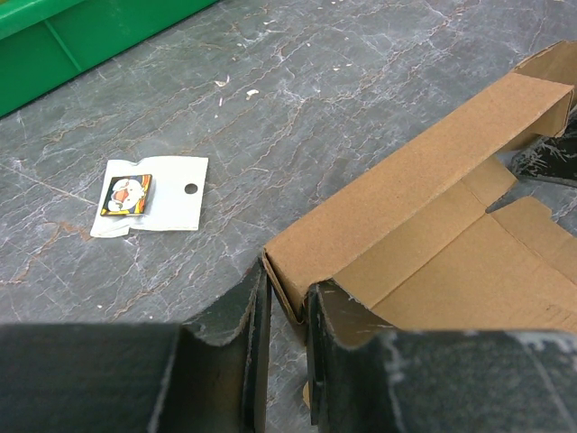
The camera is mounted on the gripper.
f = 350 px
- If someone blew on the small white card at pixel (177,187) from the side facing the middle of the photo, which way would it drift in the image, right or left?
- Left.
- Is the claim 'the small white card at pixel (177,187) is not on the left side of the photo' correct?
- No.
